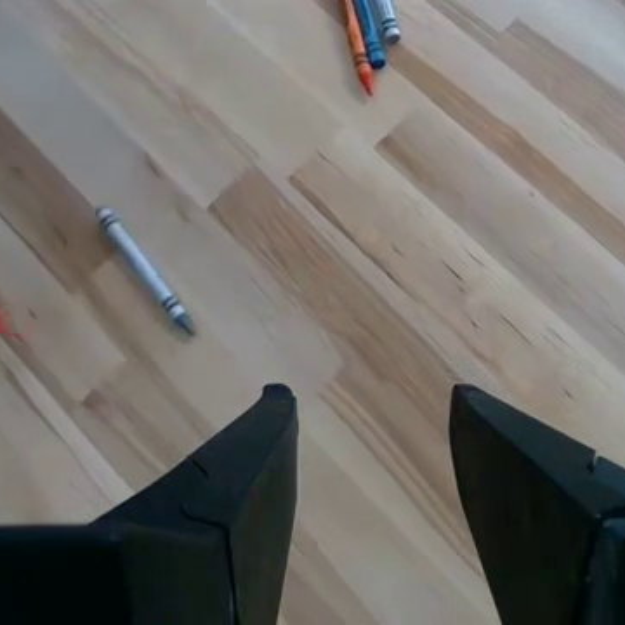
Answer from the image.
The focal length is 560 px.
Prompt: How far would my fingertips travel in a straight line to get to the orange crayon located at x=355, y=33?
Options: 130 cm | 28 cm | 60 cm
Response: 28 cm

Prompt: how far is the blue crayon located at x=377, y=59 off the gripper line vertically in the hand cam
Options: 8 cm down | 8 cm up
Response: 8 cm up

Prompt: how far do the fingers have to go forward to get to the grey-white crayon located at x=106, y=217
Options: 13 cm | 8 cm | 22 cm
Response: 22 cm

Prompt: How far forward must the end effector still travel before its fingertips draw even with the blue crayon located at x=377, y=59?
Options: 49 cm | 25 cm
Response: 25 cm

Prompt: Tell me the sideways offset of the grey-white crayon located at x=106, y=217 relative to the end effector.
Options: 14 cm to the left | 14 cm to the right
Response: 14 cm to the left

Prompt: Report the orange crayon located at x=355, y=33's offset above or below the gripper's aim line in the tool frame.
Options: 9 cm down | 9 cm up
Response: 9 cm up

